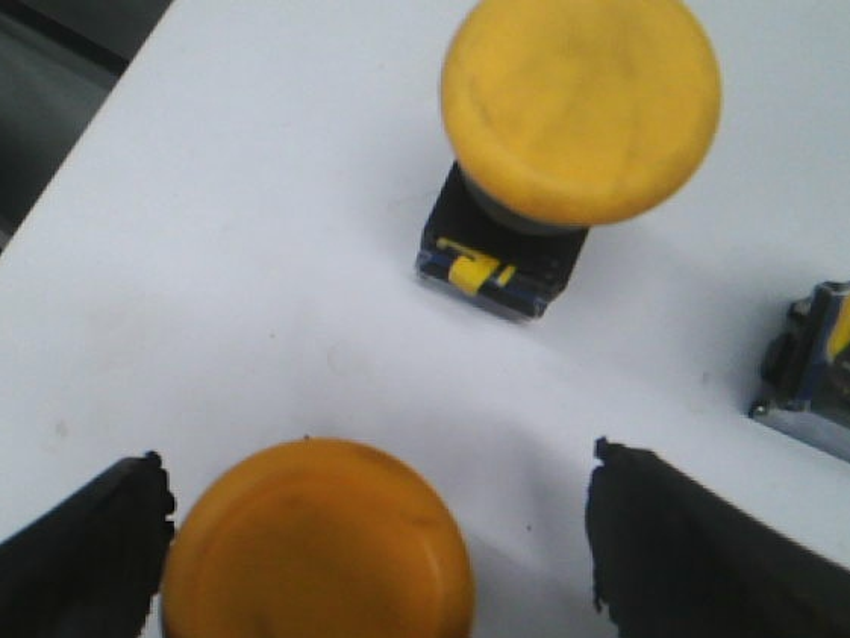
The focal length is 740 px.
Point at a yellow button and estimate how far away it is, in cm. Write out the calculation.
Location: (582, 102)
Edges: (443, 112), (718, 112)
Size in pixels = 718 - 443 = 275 px
Physical size ≈ 3.7 cm
Depth = focal length × physical size / size in pixels = 740 × 3.7 / 275 = 10.0 cm
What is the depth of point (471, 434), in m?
0.167
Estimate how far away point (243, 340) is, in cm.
17.1
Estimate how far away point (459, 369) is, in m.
0.170
